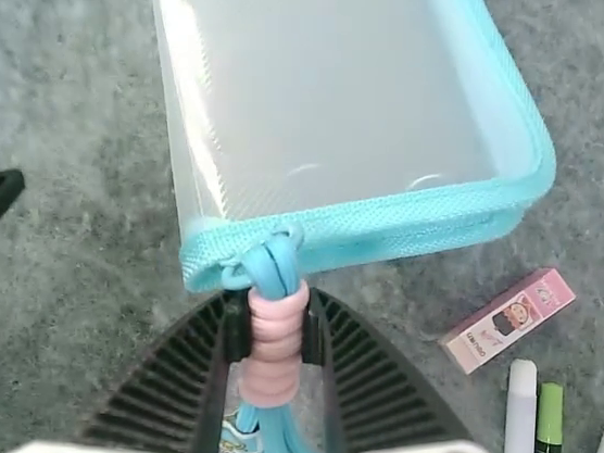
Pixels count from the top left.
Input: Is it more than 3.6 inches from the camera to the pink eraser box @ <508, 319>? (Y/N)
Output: Y
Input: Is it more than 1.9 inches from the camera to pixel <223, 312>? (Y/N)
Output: Y
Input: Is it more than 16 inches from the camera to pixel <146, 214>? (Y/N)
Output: N
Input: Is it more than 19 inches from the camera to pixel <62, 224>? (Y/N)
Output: N
